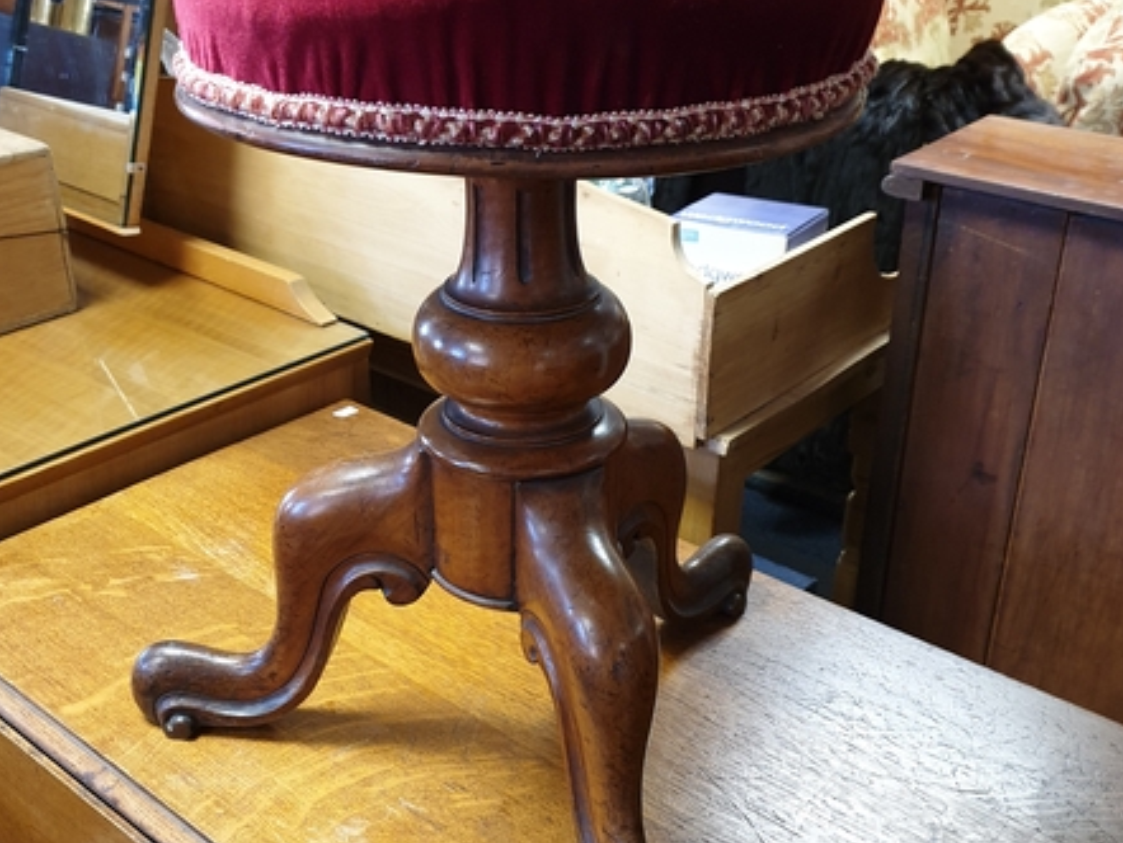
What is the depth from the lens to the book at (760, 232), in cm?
123.9
